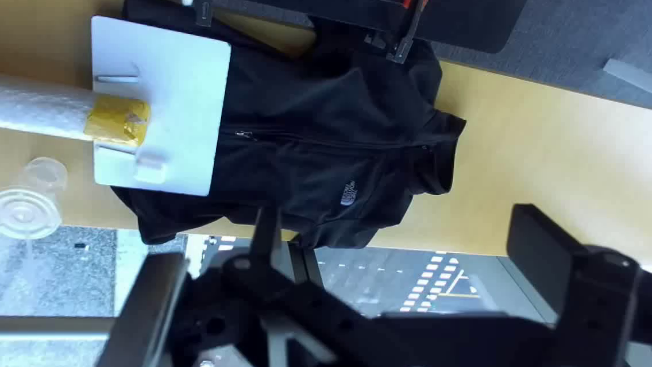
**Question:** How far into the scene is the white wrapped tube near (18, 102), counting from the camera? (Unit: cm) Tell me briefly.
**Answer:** Depth: 59cm.

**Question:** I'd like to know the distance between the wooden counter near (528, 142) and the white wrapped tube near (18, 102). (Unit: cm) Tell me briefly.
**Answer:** Close to 91cm.

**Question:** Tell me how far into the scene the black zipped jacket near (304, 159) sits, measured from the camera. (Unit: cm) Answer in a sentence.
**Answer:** The black zipped jacket near (304, 159) sits about 79cm away.

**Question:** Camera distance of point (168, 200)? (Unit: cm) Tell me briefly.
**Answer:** Estimated at 78cm.

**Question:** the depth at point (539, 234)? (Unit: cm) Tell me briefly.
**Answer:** About 14cm.

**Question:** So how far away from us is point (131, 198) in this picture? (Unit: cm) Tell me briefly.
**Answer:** 76cm or so.

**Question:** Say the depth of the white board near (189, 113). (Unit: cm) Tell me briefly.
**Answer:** 69cm.

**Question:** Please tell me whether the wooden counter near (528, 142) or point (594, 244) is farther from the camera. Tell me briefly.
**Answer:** Point (594, 244).

